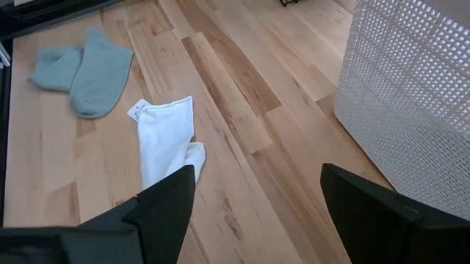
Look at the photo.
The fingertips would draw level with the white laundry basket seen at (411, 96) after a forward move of 9.8 cm.
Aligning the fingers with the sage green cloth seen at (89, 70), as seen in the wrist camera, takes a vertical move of 1.2 cm up.
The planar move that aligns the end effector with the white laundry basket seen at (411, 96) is 13.1 cm right and 1.5 cm up.
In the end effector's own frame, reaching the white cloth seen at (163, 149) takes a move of 11.8 cm left, 8.5 cm down and 20.8 cm forward.
